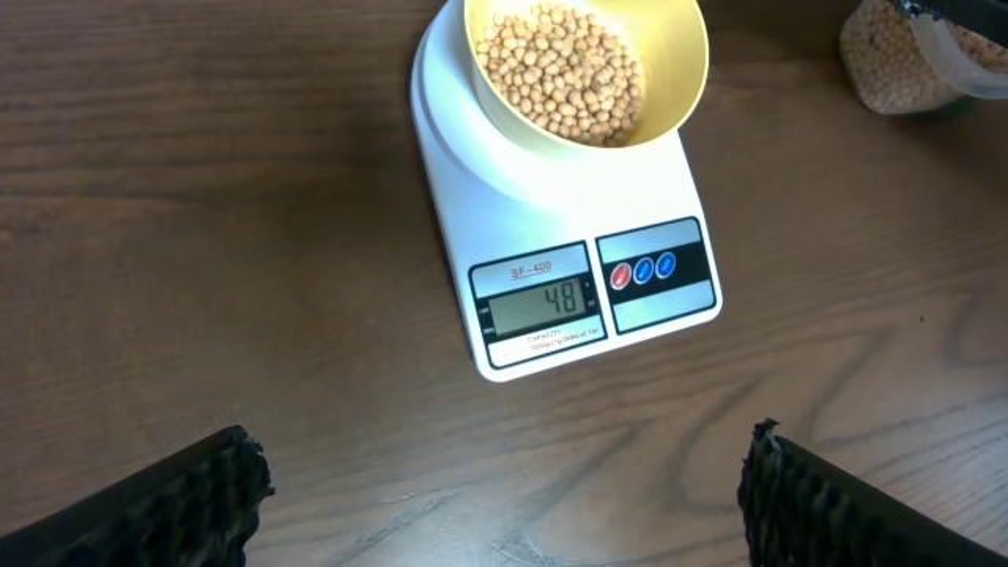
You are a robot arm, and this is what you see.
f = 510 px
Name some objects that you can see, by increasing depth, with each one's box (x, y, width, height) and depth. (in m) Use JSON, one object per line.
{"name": "yellow bowl", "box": [465, 0, 244, 154], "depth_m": 0.262}
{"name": "white digital kitchen scale", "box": [411, 0, 312, 381], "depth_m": 0.275}
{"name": "clear plastic container", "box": [839, 0, 169, 115], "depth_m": 0.330}

